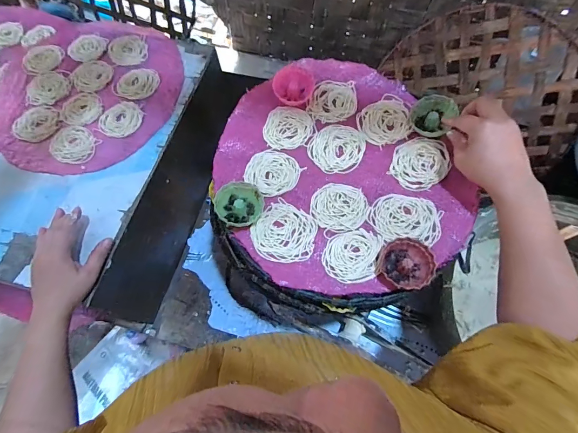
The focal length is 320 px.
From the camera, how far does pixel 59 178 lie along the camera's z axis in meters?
0.532

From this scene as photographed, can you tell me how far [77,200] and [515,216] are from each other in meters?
0.603

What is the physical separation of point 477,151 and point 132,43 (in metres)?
0.661

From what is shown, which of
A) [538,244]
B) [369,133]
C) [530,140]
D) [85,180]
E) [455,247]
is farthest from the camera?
[530,140]

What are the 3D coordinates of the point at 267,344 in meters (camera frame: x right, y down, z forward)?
(-0.027, 0.156, 0.392)

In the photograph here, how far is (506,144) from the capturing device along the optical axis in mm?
364

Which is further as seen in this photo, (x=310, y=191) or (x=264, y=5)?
(x=264, y=5)

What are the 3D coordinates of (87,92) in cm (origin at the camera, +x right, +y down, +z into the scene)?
(-37.8, -23.2, 60.6)

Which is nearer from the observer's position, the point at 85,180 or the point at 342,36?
the point at 85,180

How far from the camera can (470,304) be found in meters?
0.616

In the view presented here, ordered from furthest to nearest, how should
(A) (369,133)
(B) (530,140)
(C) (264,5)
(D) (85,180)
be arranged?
(C) (264,5) > (B) (530,140) > (D) (85,180) > (A) (369,133)

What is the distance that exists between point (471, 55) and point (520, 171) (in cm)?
32.9

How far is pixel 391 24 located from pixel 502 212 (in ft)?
1.660

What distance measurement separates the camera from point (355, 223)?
0.417m

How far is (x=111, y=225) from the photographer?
494 mm

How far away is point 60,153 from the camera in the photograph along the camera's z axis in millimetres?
545

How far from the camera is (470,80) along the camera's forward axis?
611 mm

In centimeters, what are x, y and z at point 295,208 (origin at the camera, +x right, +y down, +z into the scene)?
(0.9, -1.0, 43.0)

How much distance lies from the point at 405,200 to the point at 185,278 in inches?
19.30

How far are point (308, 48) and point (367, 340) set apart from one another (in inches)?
26.79

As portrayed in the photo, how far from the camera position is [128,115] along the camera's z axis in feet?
1.893

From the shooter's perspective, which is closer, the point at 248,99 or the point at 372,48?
the point at 248,99

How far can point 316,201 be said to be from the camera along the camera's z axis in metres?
0.433
